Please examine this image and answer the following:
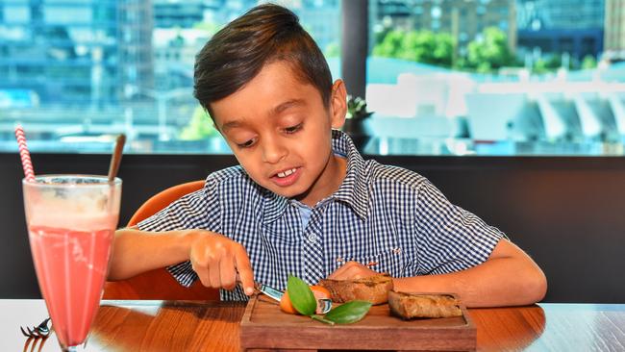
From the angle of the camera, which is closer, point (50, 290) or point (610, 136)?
point (50, 290)

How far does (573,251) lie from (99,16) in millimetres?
2261

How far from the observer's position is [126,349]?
120 centimetres

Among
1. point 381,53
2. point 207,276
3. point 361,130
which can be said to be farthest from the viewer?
point 381,53

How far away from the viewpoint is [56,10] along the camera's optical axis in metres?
3.94

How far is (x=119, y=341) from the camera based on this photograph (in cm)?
123

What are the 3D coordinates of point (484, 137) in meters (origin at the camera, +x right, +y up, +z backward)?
(0.74, 0.17, -3.86)

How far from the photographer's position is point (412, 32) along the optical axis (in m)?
3.90

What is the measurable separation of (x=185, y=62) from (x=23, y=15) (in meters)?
0.74

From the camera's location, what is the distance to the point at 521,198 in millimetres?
3600

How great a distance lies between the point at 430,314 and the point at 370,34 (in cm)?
286

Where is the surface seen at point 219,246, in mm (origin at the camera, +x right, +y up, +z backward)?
(-147, -112, -1420)

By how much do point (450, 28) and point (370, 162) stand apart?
2.12 m

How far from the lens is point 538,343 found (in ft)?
4.04

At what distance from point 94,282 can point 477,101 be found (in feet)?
9.94

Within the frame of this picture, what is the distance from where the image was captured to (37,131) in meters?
3.90

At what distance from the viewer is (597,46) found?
3.88 m

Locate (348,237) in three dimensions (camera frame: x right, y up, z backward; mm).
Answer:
(73, -123, -1808)

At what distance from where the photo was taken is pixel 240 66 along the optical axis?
1.55 meters

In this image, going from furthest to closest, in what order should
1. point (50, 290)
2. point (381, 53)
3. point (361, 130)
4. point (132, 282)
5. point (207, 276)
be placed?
point (381, 53)
point (361, 130)
point (132, 282)
point (207, 276)
point (50, 290)

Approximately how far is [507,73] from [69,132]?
1914 millimetres

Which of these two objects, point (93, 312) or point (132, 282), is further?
point (132, 282)
